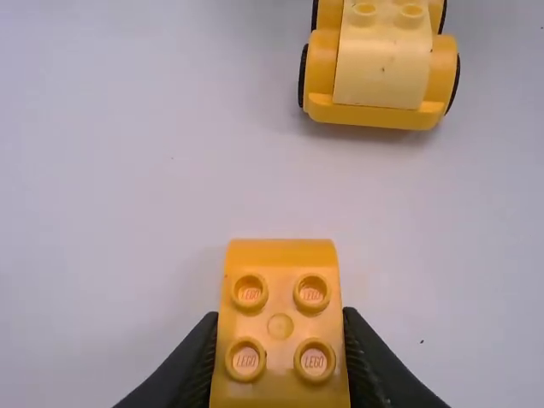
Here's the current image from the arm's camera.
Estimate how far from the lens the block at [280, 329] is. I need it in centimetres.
8.1
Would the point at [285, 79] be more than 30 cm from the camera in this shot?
nope
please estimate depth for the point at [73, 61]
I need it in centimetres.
19.1
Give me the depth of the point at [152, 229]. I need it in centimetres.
12.6
